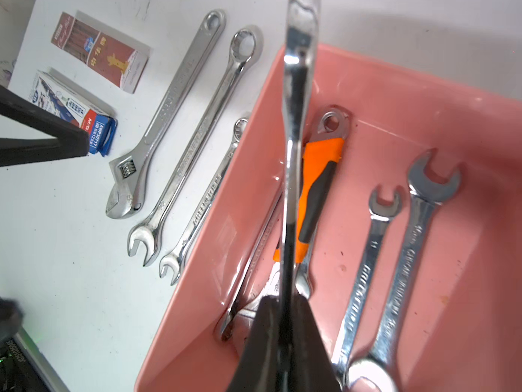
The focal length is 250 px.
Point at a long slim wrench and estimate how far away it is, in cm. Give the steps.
Position in the image: (147, 231)
Endpoints: (143, 243), (255, 26)
Size in the image = √((255 - 143)² + (243 - 26)²) = 244 px
Real size ≈ 24.4 cm
Distance = focal length × real size / size in the image = 250 × 24.4 / 244 = 25.0 cm
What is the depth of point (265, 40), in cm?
24.8
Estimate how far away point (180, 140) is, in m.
0.274
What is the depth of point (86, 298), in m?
0.309
